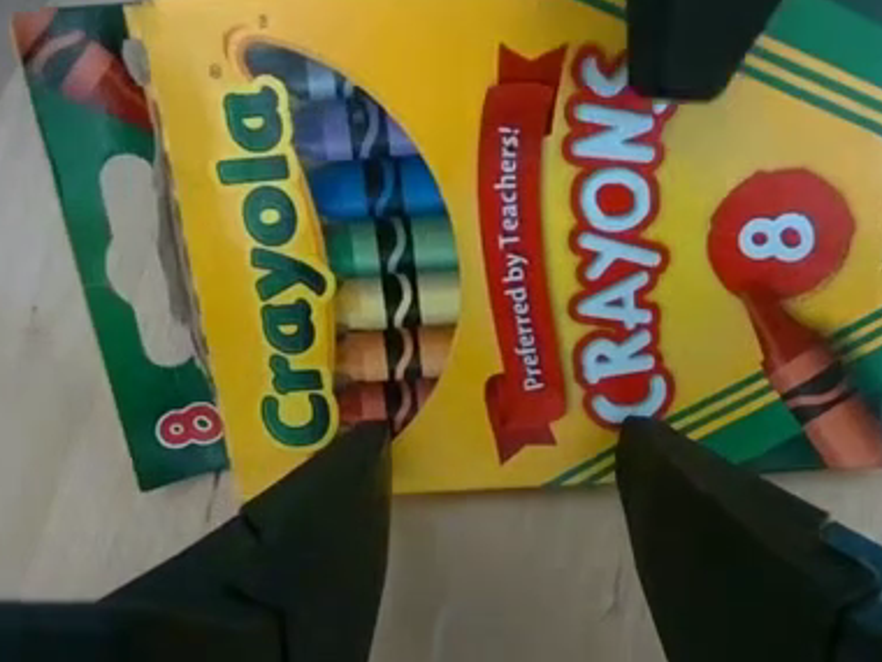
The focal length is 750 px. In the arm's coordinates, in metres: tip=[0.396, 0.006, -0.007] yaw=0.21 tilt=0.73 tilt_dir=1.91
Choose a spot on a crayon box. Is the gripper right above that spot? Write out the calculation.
Crayon box: pixel (525, 226)
Where the gripper would land: (505, 457)
Offset right in the image ≈ 0.004 m
Offset up in the image ≈ 0.021 m
Image right, in the arm's axes = (cos(yaw), sin(yaw)) = (cos(0.21), sin(0.21)) = (0.978, 0.208)
Image up, in the arm's axes = (-sin(yaw), cos(yaw)) = (-0.208, 0.978)
Move = offset right × image right + offset up × image up = 0.004 × (0.978, 0.208) + 0.021 × (-0.208, 0.978) = (0.000, 0.021) m
New position = tip + move = (0.396, 0.006) + (0.000, 0.021) = (0.396, 0.027) m
Length of the move = √(0.000² + 0.021²) = 0.021 m
Lined up (within 0.02 m)? 0.021 ≥ 0.02, so no
